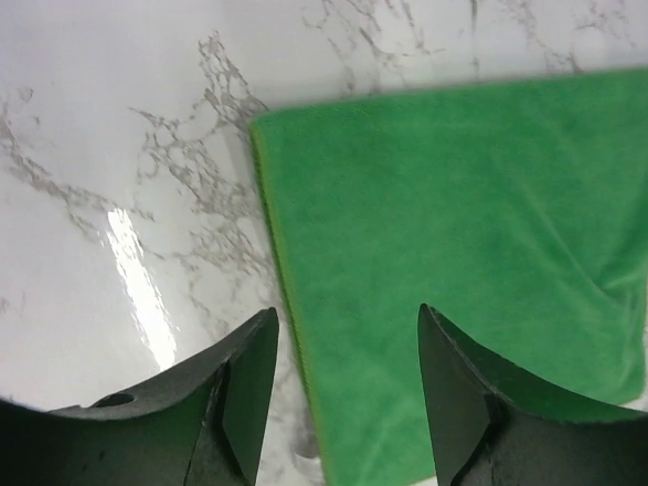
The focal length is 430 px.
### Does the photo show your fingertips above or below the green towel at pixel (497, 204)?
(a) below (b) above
a

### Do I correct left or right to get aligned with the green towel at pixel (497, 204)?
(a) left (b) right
b

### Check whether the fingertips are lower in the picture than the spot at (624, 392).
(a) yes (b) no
b

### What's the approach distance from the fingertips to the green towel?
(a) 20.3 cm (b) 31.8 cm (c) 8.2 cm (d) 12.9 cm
d

